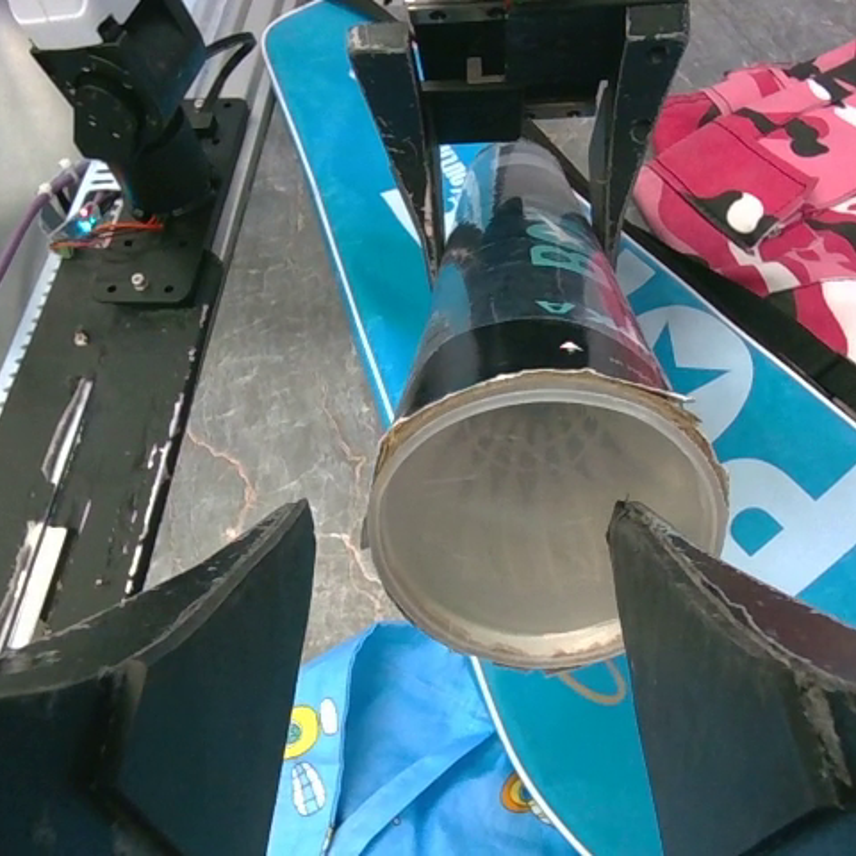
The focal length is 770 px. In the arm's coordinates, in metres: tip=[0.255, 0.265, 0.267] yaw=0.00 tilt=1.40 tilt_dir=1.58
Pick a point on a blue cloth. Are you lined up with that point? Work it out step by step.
Blue cloth: pixel (398, 776)
Going straight down, the gripper lands at: (464, 535)
Gap right in the image: about -0.041 m
Gap up in the image: about -0.026 m
Image right, in the arm's axes = (cos(yaw), sin(yaw)) = (cos(0.00), sin(0.00)) = (1.000, 0.000)
Image up, in the arm's axes = (-sin(yaw), cos(yaw)) = (0.000, 1.000)
Move = gap right * image right + gap up * image up = -0.041 * (1.000, 0.000) + (-0.026) * (0.000, 1.000) = (-0.041, -0.026) m
New position = tip + move = (0.255, 0.265) + (-0.041, -0.026) = (0.214, 0.239) m
Length of the move = sqrt((-0.041)^2 + (-0.026)^2) = 0.049 m
Lined up (within 0.02 m)? 0.049 >= 0.02, so no
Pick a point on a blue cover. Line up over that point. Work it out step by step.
Blue cover: pixel (844, 530)
Going straight down, the gripper lands at: (464, 535)
Gap right in the image: about 0.175 m
Gap up in the image: about 0.083 m
Image right, in the arm's axes = (cos(yaw), sin(yaw)) = (cos(0.00), sin(0.00)) = (1.000, 0.000)
Image up, in the arm's axes = (-sin(yaw), cos(yaw)) = (0.000, 1.000)
Move = gap right * image right + gap up * image up = 0.175 * (1.000, 0.000) + 0.083 * (0.000, 1.000) = (0.175, 0.083) m
New position = tip + move = (0.255, 0.265) + (0.175, 0.083) = (0.430, 0.348) m
Length of the move = sqrt(0.175^2 + 0.083^2) = 0.194 m
Lined up to begin with (within 0.02 m)? 0.194 >= 0.02, so no
